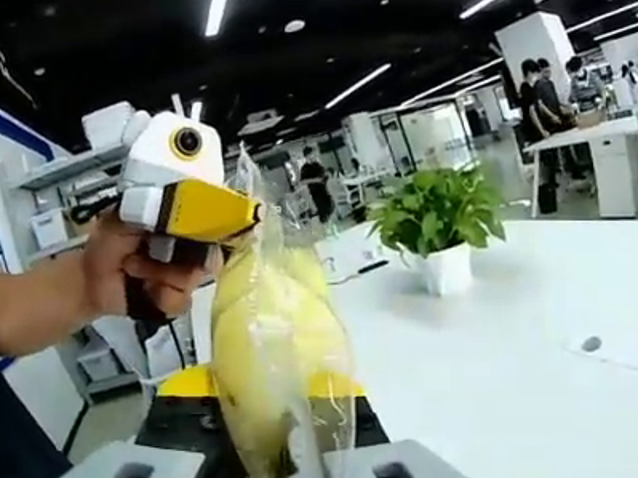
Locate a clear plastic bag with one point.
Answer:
(290, 381)

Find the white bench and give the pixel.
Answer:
(581, 397)

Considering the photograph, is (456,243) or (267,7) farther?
(267,7)

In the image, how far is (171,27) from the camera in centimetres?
241.3

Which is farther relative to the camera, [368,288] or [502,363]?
[368,288]

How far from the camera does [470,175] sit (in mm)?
741

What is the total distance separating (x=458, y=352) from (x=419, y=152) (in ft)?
18.148

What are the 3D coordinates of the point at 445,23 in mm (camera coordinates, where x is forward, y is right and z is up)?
(3846, 1942, 2970)

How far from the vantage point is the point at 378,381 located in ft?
1.929

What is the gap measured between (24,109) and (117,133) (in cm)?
124.9

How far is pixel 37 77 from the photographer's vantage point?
6.568ft

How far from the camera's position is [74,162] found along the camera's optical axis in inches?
74.53

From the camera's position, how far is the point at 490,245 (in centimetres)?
101.8

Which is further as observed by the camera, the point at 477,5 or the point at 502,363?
the point at 477,5

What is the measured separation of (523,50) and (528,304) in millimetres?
5502

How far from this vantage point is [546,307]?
57.9 cm

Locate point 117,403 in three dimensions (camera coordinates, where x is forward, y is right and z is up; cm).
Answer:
(201.9, -146.9, -131.4)

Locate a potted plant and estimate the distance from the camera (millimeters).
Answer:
(440, 221), 732 millimeters

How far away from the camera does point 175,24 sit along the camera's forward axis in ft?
7.833

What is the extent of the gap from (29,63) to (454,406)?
11.166 ft
